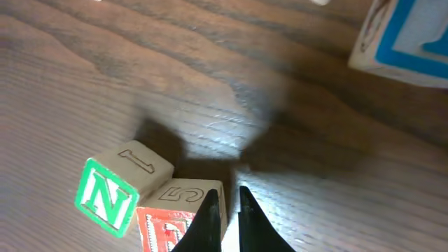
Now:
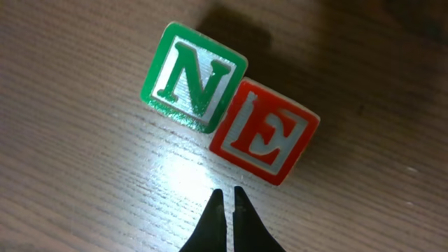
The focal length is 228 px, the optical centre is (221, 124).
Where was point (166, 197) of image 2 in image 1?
out of view
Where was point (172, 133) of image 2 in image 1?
hidden
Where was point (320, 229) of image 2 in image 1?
out of view
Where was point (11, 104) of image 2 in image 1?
[11, 184]
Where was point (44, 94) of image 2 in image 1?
[27, 176]
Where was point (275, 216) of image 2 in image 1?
out of view
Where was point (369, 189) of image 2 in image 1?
out of view
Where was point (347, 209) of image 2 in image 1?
out of view
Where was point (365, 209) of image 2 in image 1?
out of view
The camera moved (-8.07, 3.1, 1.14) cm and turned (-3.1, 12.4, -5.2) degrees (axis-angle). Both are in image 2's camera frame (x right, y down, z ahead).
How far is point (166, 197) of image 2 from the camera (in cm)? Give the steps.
In image 1: out of view, so can't triangulate
Depth ≈ 12.3 cm
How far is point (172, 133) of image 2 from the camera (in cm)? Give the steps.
In image 1: hidden, so can't triangulate
Depth ≈ 11.4 cm
